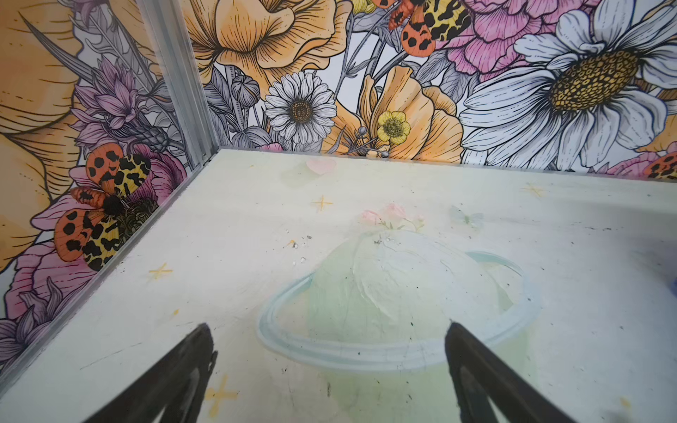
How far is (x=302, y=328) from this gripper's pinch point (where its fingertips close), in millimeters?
125

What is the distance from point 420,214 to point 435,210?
0.024 metres

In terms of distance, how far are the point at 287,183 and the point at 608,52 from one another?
488 mm

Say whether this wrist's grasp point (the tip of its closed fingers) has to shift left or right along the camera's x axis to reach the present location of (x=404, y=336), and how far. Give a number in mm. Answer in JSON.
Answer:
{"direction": "right", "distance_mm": 63}

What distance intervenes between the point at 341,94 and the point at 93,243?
1.293 feet

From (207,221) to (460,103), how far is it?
0.420m

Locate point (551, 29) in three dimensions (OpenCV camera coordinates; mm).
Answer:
(303, -225, 325)

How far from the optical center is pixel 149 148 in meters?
0.359

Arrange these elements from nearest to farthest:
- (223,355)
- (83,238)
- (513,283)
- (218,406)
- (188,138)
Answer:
(218,406)
(223,355)
(513,283)
(83,238)
(188,138)

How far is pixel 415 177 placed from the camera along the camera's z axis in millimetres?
386

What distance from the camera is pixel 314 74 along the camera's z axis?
390mm

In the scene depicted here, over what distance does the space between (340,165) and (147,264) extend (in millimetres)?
289

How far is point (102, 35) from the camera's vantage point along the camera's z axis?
278 mm

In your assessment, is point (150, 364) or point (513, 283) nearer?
point (150, 364)

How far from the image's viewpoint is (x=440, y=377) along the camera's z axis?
182 millimetres

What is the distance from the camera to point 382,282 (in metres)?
0.241

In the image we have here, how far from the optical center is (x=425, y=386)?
17.7 centimetres

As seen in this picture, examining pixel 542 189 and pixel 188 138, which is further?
pixel 188 138

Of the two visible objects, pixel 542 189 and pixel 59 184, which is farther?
pixel 542 189

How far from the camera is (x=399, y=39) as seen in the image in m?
0.350

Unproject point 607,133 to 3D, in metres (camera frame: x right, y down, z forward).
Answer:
(0.463, -0.113, 0.398)

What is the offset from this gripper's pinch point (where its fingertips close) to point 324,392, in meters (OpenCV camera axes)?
(-0.004, 0.077, 0.079)

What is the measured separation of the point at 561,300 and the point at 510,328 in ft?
0.232

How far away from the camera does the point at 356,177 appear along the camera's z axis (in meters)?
0.381

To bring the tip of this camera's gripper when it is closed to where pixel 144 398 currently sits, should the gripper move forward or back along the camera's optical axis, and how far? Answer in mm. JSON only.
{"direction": "back", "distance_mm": 33}

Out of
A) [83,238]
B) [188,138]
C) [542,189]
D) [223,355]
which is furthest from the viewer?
[188,138]

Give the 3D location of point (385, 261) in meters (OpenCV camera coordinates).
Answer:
(0.059, 0.058, 0.260)
